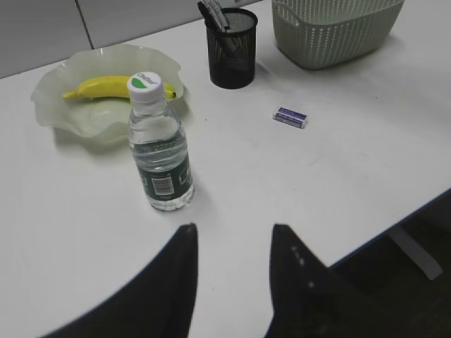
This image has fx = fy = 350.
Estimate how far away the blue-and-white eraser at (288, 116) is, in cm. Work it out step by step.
Physical size ≈ 5.0 cm
Edges: (274, 112), (307, 123)
Apparent size = √((307 - 274)² + (123 - 112)²) = 35 px
Depth = focal length × physical size / apparent size = 350 × 5.0 / 35 = 50.0 cm
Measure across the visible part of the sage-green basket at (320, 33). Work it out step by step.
Physical size ≈ 19.6 cm
Edges: (275, 34), (387, 34)
Apparent size = 387 - 275 = 112 px
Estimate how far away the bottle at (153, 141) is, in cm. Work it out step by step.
Physical size ≈ 5.4 cm
Edges: (130, 148), (184, 134)
Apparent size = √((184 - 130)² + (148 - 134)²) = 56 px
Depth = focal length × physical size / apparent size = 350 × 5.4 / 56 = 33.8 cm
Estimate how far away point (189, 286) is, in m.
0.102
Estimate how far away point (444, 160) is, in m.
0.461
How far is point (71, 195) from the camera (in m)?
0.437
